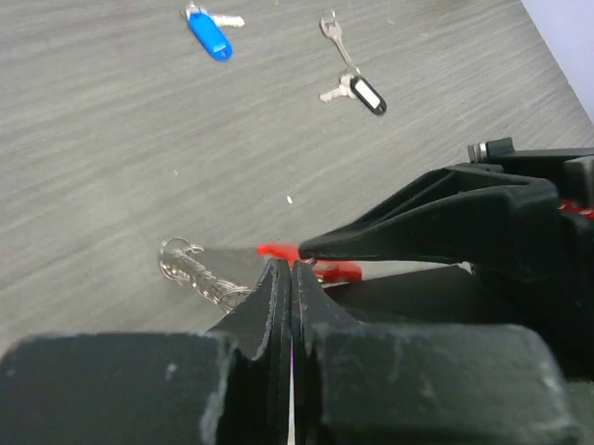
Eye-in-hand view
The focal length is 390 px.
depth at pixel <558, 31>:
0.579 meters
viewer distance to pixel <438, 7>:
0.485 meters
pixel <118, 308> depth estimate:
0.260 meters
